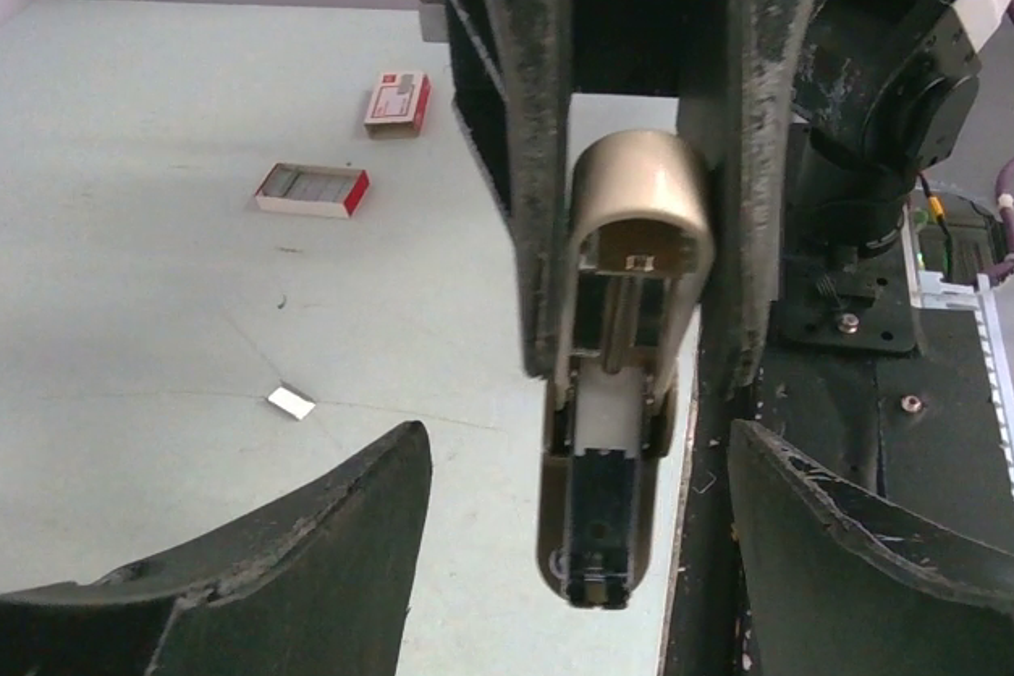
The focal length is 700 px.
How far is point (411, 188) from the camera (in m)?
0.48
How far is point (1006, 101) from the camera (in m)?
0.51
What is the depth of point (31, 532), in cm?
33.6
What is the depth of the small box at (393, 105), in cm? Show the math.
Actual span: about 4.3 cm
Opposite edges: (369, 105), (426, 105)
Span in the image = 426 - 369 = 57 px
Distance from the camera = focal length * actual span / span in the image = 700 * 4.3 / 57 = 52.8 cm
